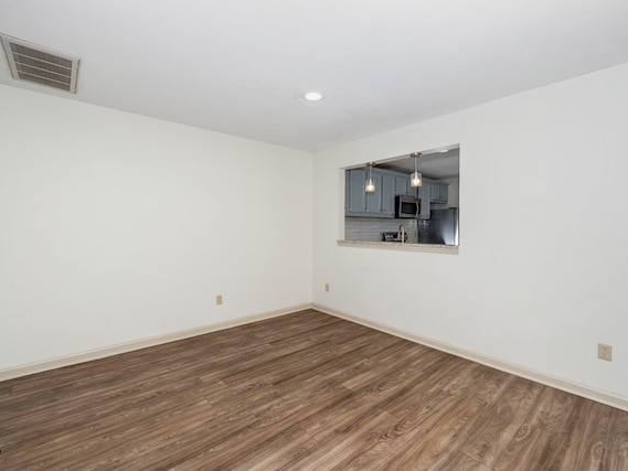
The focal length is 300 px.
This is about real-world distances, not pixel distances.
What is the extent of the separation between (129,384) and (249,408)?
114 cm

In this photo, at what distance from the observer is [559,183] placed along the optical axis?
243 cm

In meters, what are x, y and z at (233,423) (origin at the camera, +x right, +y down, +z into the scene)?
(-0.54, 1.27, 2.03)

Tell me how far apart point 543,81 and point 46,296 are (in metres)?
4.64

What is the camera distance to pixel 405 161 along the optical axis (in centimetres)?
493

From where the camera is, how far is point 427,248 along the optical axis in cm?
335

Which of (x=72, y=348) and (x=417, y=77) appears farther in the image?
(x=72, y=348)

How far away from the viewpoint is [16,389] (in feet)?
8.00

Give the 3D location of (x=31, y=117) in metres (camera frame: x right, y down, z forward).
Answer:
(-2.48, -1.04, 2.67)

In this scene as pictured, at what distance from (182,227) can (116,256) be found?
2.37 feet

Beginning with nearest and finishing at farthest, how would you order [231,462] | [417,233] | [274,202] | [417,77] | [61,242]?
[231,462]
[417,77]
[61,242]
[274,202]
[417,233]

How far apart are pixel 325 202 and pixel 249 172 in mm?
1220

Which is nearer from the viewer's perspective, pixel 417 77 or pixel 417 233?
pixel 417 77

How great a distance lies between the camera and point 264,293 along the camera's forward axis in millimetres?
4284

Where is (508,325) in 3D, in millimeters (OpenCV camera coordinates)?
(1766, 823, 2714)

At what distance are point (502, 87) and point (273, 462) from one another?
3217 mm

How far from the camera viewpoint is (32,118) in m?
2.67

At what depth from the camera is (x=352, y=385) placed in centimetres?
249

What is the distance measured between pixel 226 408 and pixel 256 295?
6.76 ft

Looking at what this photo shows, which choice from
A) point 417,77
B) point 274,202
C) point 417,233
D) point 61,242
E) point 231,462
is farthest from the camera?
point 417,233

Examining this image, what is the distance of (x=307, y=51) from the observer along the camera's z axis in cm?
204

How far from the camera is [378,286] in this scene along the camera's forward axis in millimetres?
3889

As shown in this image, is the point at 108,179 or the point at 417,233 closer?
the point at 108,179
